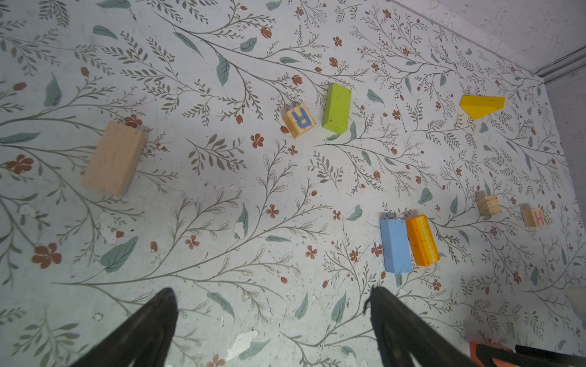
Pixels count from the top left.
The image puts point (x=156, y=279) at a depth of 18.6 cm.
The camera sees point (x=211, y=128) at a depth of 23.1 cm.
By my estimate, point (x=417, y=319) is 6.9 cm from the camera.
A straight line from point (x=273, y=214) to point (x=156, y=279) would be 12.3 cm long.
